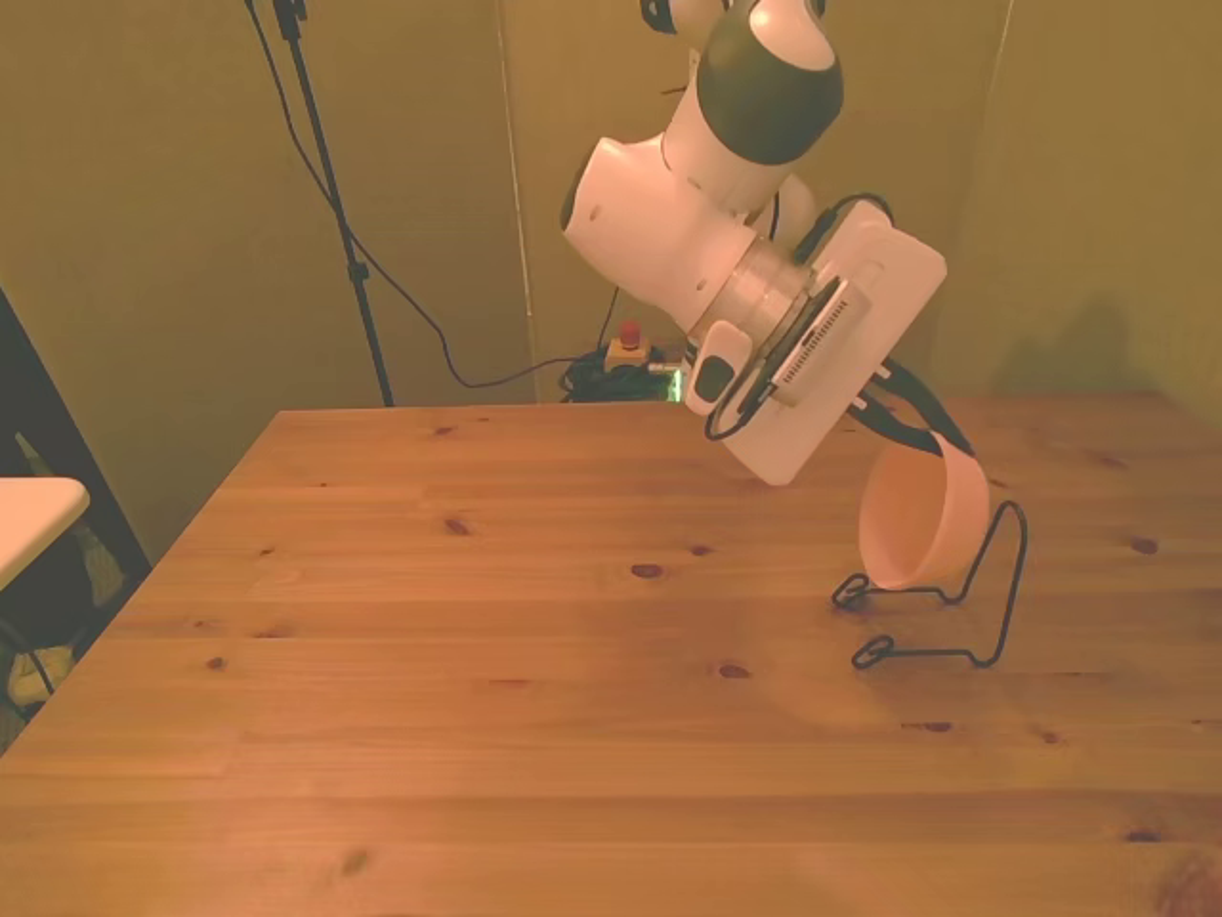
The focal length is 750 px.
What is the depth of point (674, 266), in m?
0.513
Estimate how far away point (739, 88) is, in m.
0.477
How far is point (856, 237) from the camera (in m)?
0.519
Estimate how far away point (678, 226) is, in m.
0.506
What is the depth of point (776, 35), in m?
0.473
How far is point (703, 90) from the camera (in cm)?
50.1
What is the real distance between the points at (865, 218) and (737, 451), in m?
0.186
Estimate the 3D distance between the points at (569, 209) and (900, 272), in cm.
23.3
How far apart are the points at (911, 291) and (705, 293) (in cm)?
14.4
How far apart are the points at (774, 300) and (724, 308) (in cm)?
3.3
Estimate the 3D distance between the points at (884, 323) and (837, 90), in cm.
15.6
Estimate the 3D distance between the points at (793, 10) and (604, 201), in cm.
17.8
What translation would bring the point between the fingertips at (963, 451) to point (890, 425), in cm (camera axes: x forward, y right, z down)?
-1.0, -5.7, -1.9
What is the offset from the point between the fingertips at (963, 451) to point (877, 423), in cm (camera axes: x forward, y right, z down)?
-0.9, -6.7, -2.1
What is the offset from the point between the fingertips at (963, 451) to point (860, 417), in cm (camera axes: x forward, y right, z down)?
-0.9, -7.9, -2.5
